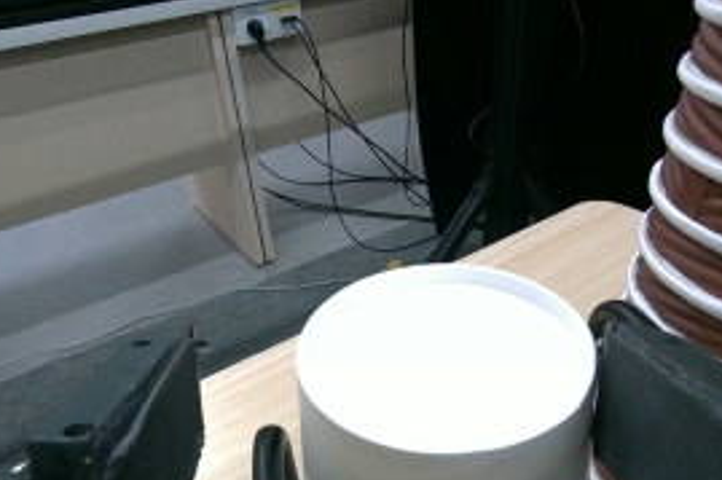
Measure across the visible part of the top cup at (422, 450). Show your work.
Real span ~ 4.5 cm
Edge pixels: (301, 450), (589, 450)
Span in pixels = 589 - 301 = 288 px
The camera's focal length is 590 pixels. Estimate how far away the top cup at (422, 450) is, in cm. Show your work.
Depth = focal length * real span / span in pixels = 590 * 4.5 / 288 = 9.2 cm
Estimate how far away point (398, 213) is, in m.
1.86
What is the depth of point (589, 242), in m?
0.43
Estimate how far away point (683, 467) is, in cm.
7.8
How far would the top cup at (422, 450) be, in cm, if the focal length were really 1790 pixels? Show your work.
Depth = focal length * real span / span in pixels = 1790 * 4.5 / 288 = 28.0 cm
